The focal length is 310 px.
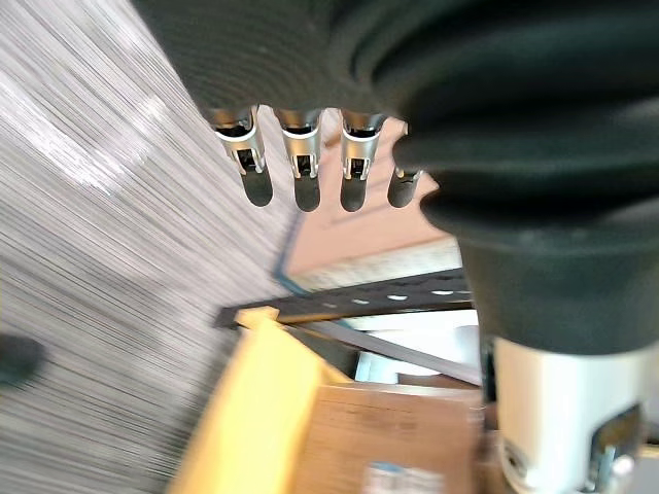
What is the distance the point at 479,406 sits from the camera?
1.244 feet

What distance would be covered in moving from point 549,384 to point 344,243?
0.60 metres

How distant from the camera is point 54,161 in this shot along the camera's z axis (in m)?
0.50

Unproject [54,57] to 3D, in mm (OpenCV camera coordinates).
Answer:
(-490, -345, 526)

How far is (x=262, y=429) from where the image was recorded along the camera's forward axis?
0.47 meters

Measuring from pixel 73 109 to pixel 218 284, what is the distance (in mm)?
401

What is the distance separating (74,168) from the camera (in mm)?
524

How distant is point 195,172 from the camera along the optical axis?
0.68 m

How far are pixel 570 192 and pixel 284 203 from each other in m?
0.84

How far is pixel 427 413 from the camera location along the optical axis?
1.340ft

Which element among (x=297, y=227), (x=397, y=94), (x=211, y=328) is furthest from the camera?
(x=297, y=227)

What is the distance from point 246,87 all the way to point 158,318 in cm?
60.3

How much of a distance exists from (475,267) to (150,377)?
0.64m

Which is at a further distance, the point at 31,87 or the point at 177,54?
the point at 31,87

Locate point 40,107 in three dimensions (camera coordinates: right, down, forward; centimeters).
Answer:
(-48.7, -24.5, 50.2)

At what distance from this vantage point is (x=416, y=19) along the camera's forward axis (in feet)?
0.16

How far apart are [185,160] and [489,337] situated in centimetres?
74.0

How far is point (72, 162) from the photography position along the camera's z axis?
0.52 metres

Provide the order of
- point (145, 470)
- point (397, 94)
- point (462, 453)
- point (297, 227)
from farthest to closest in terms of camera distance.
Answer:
point (297, 227)
point (145, 470)
point (462, 453)
point (397, 94)

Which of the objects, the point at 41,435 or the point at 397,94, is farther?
the point at 41,435

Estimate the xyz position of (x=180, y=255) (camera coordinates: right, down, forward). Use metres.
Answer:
(-0.317, -0.001, 0.626)

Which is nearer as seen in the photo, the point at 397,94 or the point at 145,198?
the point at 397,94

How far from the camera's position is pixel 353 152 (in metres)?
0.14
